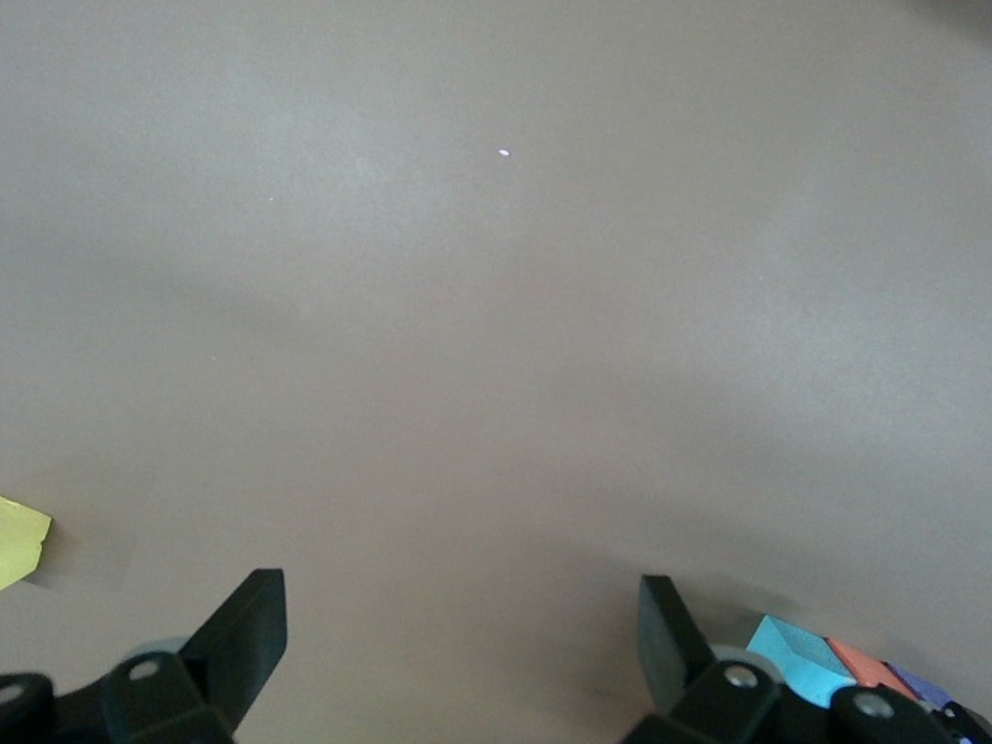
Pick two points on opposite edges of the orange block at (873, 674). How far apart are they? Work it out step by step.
Real size ~ 6.8 cm
Endpoints: (837, 656), (913, 694)
Apparent size = sqrt((913 - 837)**2 + (694 - 656)**2) = 85 px
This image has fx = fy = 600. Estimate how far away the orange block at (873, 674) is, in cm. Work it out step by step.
Depth = focal length * real size / apparent size = 600 * 6.8 / 85 = 48.0 cm
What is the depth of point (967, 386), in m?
0.504
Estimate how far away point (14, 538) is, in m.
0.528
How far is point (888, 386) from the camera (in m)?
0.506
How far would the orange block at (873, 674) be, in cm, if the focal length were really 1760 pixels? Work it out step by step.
Depth = focal length * real size / apparent size = 1760 * 6.8 / 85 = 140.8 cm
